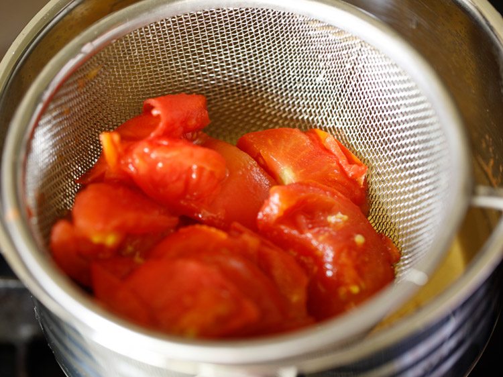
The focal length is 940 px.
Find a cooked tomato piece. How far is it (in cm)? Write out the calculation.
Position in the image: (329, 245)
Endpoints: (277, 186), (372, 294)
Apparent size = sqrt((372 - 277)^2 + (294 - 186)^2) = 144 px
Real size: about 5.3 cm
Distance from the camera = focal length * real size / apparent size = 940 * 5.3 / 144 = 34.6 cm
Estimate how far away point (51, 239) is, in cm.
33.0
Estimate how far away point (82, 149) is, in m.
0.381
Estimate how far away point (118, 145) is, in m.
0.350
